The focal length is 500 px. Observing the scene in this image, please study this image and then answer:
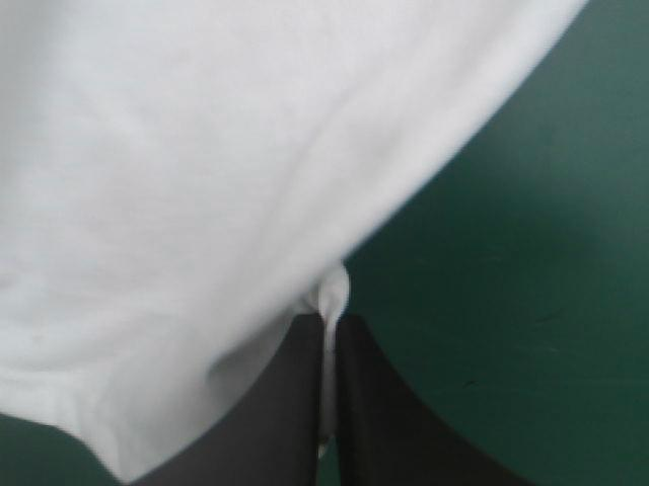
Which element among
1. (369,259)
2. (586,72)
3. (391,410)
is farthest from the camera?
(369,259)

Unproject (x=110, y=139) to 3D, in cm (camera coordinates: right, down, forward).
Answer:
(-5.9, -2.2, 13.8)

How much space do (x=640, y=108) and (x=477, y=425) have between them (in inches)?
4.08

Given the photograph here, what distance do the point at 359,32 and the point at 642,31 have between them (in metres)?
0.06

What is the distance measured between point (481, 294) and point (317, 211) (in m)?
0.05

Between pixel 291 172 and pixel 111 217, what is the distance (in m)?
0.06

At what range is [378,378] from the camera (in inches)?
3.50

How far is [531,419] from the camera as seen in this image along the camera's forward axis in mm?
157

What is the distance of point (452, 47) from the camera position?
119mm

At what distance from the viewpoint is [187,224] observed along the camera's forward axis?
14.5 centimetres

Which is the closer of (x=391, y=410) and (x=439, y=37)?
(x=391, y=410)

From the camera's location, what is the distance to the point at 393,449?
6.8cm

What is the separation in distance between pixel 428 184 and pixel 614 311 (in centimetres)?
6.4

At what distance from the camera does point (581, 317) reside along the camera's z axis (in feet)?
0.47

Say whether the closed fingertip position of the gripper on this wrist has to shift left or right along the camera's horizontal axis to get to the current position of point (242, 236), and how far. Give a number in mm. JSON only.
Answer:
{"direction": "left", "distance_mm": 24}

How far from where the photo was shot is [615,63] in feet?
0.38

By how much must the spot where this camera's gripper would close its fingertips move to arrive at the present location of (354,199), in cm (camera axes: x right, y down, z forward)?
(0.7, -3.7, 1.0)

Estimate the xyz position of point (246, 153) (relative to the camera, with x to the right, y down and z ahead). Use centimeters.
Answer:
(-2.1, -1.8, 13.6)

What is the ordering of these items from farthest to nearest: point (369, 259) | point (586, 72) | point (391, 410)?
point (369, 259) → point (586, 72) → point (391, 410)

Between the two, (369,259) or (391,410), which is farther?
(369,259)

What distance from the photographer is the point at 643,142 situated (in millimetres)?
123

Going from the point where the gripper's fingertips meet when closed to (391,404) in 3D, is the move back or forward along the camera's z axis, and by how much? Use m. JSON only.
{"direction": "back", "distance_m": 0.042}

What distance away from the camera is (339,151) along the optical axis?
0.426 feet

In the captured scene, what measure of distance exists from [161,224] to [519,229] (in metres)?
0.10

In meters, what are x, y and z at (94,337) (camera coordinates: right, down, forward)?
(-0.073, 0.038, 0.161)

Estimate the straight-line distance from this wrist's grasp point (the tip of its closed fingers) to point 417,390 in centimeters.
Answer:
4.8
